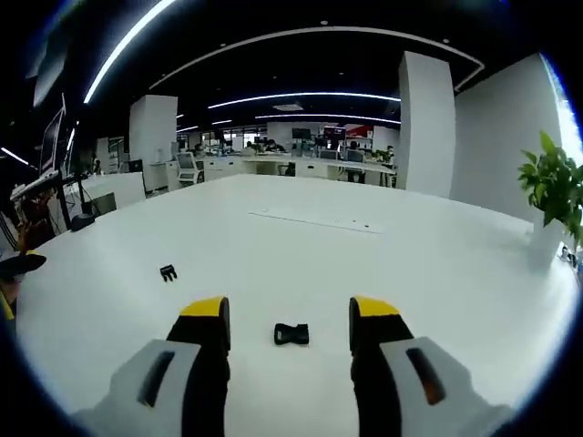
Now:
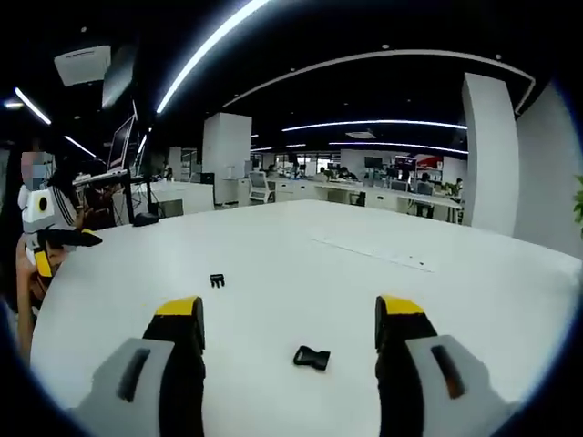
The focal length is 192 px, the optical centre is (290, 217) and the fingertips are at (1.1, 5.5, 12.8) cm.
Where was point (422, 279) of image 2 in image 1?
[371, 243]
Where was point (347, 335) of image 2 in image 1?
[318, 305]
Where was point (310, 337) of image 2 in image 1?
[280, 313]
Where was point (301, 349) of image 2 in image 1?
[278, 327]
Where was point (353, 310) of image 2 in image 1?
[314, 280]
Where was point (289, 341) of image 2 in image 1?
[262, 322]
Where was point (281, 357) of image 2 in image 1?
[260, 339]
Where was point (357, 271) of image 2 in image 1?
[306, 241]
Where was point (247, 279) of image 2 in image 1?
[198, 265]
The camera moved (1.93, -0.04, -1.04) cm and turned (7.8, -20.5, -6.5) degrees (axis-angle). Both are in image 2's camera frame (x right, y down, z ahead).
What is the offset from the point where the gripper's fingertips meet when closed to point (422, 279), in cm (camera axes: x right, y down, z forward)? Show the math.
In image 1: (371, 243)
Lens distortion: too large to triangulate
Estimated depth ≈ 26.6 cm
Right of the camera ≈ 23.0 cm
Down from the camera ≈ 11.0 cm
From the fingertips = (right, down, depth) - fingertips = (23.0, 11.0, 26.6) - (1.1, 5.5, 12.8) = (21.9, 5.5, 13.8) cm
Between the fingers? no
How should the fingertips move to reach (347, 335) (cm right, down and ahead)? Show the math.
In image 1: (318, 305)
Lens distortion: too large to triangulate
Estimated depth ≈ 17.7 cm
Right of the camera ≈ 6.3 cm
Down from the camera ≈ 13.1 cm
From the fingertips = (right, down, depth) - fingertips = (6.3, 13.1, 17.7) - (1.1, 5.5, 12.8) = (5.2, 7.6, 4.9) cm
Between the fingers? no
